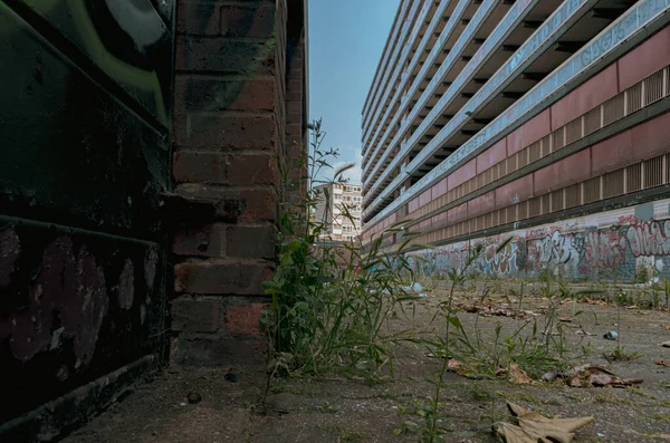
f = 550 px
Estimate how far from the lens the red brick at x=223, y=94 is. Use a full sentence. From the look of it, the red brick at x=223, y=94 is 116.5 cm from the camera.
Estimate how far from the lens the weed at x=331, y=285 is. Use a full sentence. From the look of it, the weed at x=331, y=285 is 129.6 cm from the camera.
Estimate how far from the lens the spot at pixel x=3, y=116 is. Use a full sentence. From the look of it, the spot at pixel x=3, y=116 is 70.1 cm from the camera.
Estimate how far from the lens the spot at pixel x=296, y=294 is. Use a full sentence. From the look of it, the spot at pixel x=296, y=294 is 117.1 cm from the camera.
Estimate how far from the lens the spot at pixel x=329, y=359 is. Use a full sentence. From the look of it, the spot at pixel x=329, y=359 is 119.3 cm from the camera.
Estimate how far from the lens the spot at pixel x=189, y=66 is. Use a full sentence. From the look of it, the spot at pixel x=189, y=66 is 116.4 cm from the camera.
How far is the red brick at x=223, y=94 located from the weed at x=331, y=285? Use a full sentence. The Euclidean distance from the red brick at x=223, y=94 to the weed at x=331, y=285 measures 49.7 cm.
